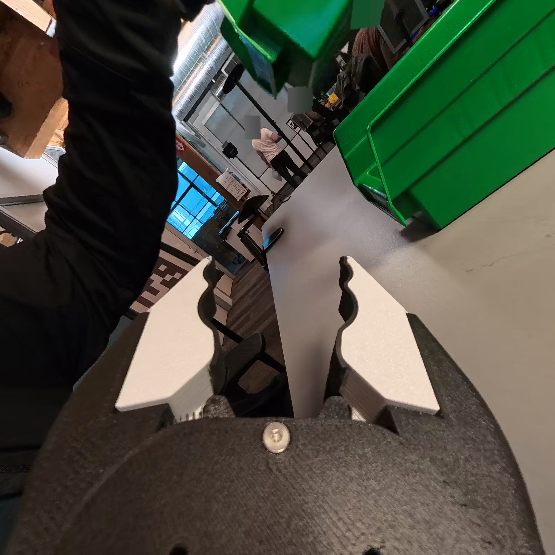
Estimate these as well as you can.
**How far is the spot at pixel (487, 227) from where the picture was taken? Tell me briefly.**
The camera sees the spot at pixel (487, 227) at a depth of 15.6 cm.

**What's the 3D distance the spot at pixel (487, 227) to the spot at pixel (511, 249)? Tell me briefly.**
distance from the spot at pixel (487, 227) to the spot at pixel (511, 249) is roughly 2.8 cm

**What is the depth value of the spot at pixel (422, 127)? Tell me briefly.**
In camera coordinates, the spot at pixel (422, 127) has a depth of 14.3 cm.

